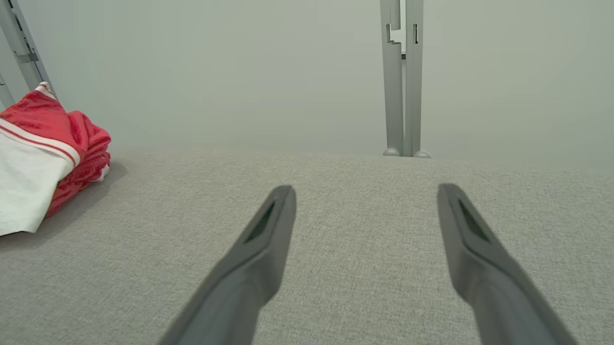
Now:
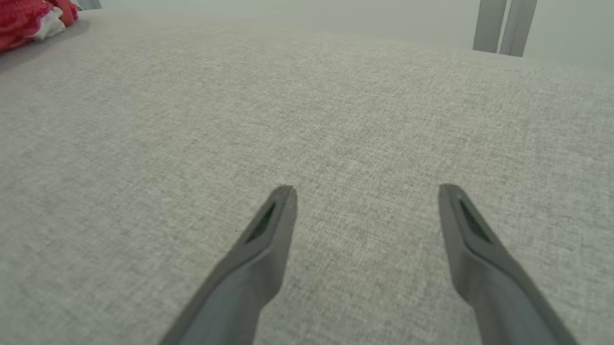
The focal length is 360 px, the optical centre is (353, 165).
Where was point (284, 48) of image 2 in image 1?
[270, 171]
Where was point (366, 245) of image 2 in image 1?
[335, 255]
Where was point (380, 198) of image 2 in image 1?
[337, 238]
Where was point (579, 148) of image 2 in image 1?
[419, 206]
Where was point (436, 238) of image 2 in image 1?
[361, 249]
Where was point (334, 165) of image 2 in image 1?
[315, 229]
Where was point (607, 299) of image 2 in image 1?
[420, 257]
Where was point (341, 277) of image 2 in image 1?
[328, 267]
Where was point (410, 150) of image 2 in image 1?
[347, 217]
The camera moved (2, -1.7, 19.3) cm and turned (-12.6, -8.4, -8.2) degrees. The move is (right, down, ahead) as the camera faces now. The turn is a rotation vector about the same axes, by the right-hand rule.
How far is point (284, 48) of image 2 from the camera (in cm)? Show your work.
Same point in image 1: (270, 171)
Lens distortion: small
Corrected for the turn = (270, 171) rotated by (12.6, 8.4, 8.2) degrees = (329, 83)
Parallax in x = 329 − 284 = 45 px
Pixels from centre = 329 − 353 = -24 px
Depth = (focal length × move right − pixels from centre × move ahead) / parallax = (360 × 2 − (-24) × 19.3) / 45 = (720 − (-463.2)) / 45 = 1183.2 / 45 = 26.3 cm
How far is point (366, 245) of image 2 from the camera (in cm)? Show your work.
Same point in image 1: (335, 255)
Lens distortion: small
Corrected for the turn = (335, 255) rotated by (12.6, 8.4, 8.2) degrees = (381, 175)
Parallax in y = 175 − 245 = -70 px
Pixels from centre = 175 − 165 = 10 px
Depth = (focal length × move down − pixels from centre × move ahead) / parallax = (360 × (-1.7) − 10 × 19.3) / (-70) = (-612 − 193) / (-70) = -805 / (-70) = 11.5 cm
